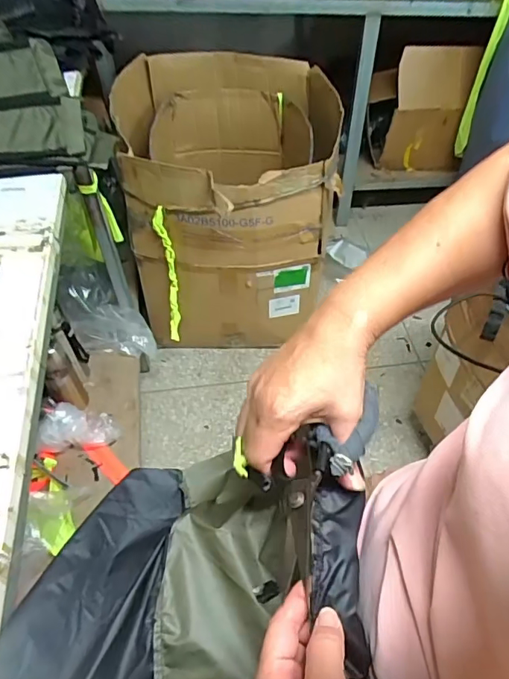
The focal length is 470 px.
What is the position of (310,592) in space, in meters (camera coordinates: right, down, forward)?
(0.036, 0.162, 0.279)

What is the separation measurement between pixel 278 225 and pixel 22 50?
0.574 metres

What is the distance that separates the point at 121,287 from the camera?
47.03 inches

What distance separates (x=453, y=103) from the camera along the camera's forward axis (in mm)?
1692

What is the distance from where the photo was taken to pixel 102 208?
1059mm

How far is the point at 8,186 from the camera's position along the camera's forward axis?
2.241 ft

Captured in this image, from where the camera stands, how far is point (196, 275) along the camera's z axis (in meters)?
1.228

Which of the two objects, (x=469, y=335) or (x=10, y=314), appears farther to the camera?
(x=469, y=335)

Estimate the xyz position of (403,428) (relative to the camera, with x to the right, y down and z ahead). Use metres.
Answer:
(0.418, 0.254, 1.258)

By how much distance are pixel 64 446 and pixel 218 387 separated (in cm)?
47.1

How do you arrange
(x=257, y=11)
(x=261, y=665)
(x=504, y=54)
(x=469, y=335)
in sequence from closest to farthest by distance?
1. (x=261, y=665)
2. (x=469, y=335)
3. (x=504, y=54)
4. (x=257, y=11)

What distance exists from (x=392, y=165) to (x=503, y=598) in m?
1.854

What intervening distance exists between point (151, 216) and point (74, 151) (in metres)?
0.433

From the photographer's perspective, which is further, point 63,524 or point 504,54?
point 504,54

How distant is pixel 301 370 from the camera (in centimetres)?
33.9

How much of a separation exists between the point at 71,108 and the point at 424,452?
1063mm

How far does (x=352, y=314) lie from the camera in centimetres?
34.5

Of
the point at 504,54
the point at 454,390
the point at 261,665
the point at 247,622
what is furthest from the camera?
the point at 504,54

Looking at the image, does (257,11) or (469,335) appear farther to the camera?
(257,11)

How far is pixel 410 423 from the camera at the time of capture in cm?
125.1

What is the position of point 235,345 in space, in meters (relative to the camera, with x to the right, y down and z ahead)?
(-0.051, 0.032, 1.472)

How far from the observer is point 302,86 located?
1.511m

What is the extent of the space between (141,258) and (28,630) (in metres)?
0.993
